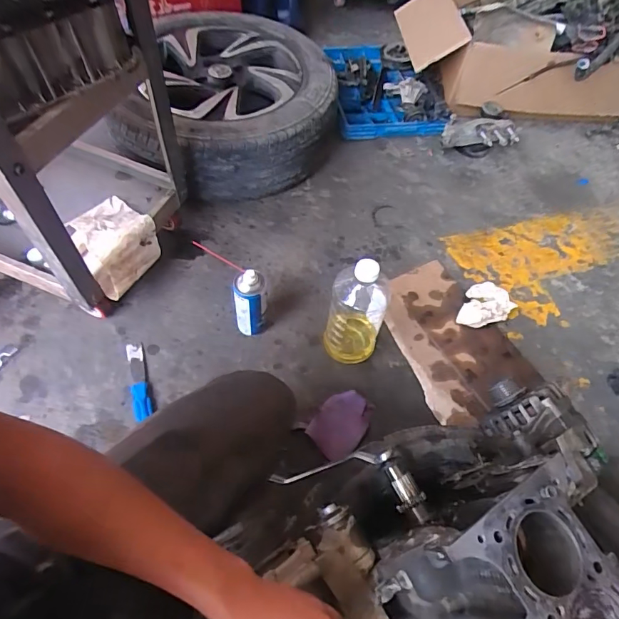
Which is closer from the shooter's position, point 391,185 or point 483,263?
point 483,263

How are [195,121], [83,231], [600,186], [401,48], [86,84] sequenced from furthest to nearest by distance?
[401,48]
[600,186]
[195,121]
[83,231]
[86,84]

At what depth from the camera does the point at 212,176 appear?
3.629ft

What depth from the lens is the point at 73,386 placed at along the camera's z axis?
0.883 metres

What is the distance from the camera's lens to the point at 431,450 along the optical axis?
2.377ft

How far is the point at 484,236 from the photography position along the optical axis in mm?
1189

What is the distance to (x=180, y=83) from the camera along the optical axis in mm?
1169

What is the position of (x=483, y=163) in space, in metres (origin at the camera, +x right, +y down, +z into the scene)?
(0.545, -0.456, 1.367)

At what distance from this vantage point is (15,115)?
59.5 centimetres

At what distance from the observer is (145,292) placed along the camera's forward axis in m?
1.025

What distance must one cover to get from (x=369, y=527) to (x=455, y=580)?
0.691 feet

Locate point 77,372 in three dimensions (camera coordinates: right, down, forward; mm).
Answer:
(-485, 132, 913)

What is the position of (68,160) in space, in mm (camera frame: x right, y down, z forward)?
(-575, -357, 1045)

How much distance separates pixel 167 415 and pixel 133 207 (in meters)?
0.659

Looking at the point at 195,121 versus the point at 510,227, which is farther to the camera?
the point at 510,227

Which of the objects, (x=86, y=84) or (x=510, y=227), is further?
(x=510, y=227)

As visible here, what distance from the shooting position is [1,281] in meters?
1.020

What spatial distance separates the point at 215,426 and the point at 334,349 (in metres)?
0.412

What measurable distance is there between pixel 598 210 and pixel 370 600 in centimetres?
127.2

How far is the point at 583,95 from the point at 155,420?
1535mm

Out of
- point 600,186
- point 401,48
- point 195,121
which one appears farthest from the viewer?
point 401,48

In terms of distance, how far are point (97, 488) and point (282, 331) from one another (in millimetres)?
625

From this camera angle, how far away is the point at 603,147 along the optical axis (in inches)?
56.16
